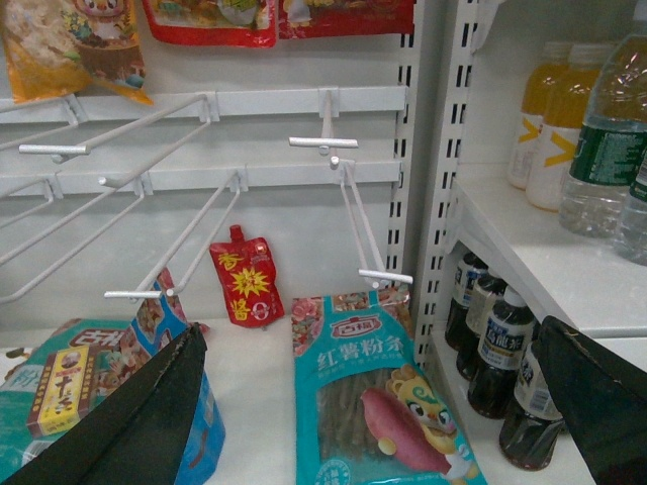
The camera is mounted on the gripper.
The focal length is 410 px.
Prompt: in the picture how much farther away the red pouch seen at [247, 282] is than the spot at pixel [100, 432]
(in inches) Tell me briefly.
Response: By about 23.1 inches.

Prompt: Check whether the camera can see a teal noodle packet. Write 1 for yes and 0 for no.
Response: 1

